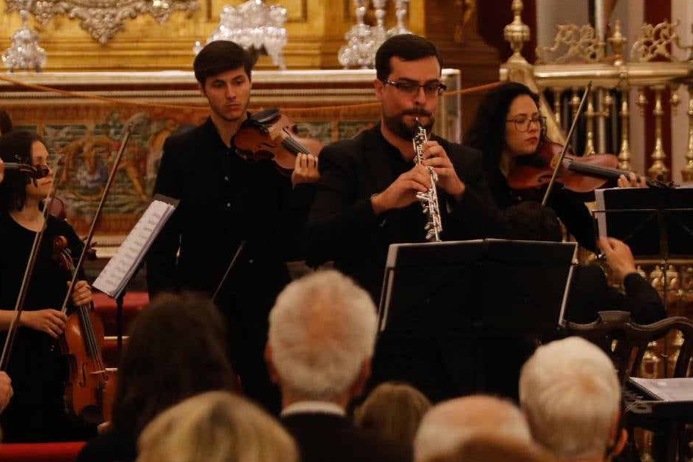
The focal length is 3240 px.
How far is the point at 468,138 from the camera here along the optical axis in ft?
43.3

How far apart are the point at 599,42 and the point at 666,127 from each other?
642 centimetres

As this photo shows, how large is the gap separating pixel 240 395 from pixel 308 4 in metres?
16.3

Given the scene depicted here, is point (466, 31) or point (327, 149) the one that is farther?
point (466, 31)

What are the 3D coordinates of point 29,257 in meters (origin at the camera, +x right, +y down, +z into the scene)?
(-1.13, 0.09, 11.51)

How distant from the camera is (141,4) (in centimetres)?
2219

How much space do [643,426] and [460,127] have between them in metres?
11.3

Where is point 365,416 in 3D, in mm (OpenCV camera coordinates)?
(43, 420, 7309)

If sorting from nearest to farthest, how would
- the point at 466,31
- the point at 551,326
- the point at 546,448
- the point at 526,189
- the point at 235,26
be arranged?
the point at 546,448
the point at 551,326
the point at 526,189
the point at 235,26
the point at 466,31

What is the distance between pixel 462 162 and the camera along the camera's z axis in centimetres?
997

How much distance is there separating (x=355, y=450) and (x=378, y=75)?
3.81 metres

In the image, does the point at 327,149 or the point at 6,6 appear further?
the point at 6,6

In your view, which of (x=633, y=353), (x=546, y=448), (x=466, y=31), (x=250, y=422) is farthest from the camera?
(x=466, y=31)

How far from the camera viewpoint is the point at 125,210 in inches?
647

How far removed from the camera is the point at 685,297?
15.0 meters

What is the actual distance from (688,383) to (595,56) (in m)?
7.24

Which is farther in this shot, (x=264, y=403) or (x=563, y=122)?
(x=563, y=122)

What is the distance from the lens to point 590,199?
13696 mm

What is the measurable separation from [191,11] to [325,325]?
15.4 metres

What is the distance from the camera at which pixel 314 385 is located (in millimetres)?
6769

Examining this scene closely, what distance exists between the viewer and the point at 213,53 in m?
11.2

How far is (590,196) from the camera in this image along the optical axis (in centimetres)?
1359

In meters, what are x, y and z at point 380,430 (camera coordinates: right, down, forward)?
(0.08, 0.44, 7.20)
